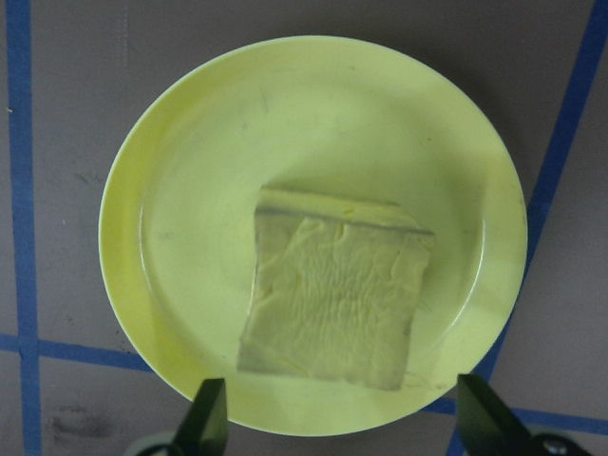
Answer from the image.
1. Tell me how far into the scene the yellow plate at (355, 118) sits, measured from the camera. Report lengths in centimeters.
18.9 centimetres.
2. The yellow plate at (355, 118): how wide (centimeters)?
18.2 centimetres.
